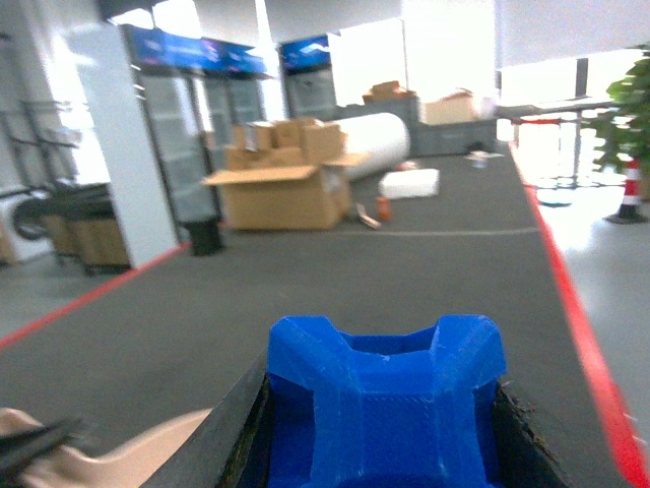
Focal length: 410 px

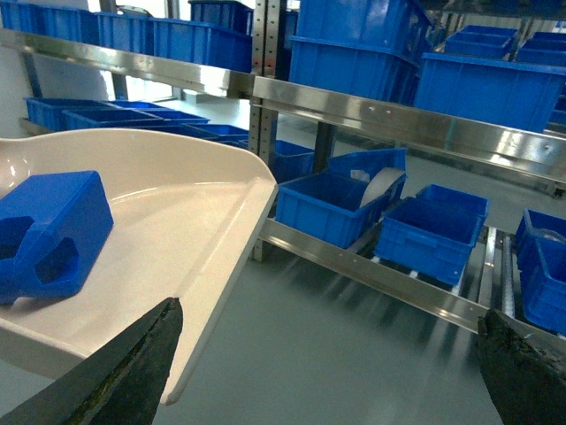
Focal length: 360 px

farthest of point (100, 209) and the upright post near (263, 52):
upright post near (263, 52)
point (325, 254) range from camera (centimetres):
139.7
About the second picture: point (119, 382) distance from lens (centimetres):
7.0
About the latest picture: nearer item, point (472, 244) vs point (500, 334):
point (500, 334)
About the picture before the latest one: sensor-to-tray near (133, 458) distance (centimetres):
29.7
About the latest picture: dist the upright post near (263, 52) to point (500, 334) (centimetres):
148.6
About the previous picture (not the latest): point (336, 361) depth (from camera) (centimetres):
7.2
